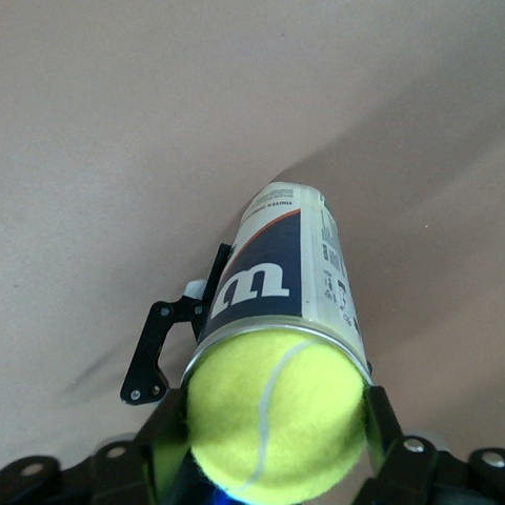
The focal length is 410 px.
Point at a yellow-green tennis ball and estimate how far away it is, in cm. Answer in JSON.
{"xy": [276, 420], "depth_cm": 12.4}
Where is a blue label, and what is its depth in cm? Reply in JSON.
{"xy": [260, 284], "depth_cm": 15.9}
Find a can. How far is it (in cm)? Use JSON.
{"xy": [283, 279], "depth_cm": 16.1}
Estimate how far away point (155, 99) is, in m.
0.292
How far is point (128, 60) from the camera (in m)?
0.281
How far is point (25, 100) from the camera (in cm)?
28.4
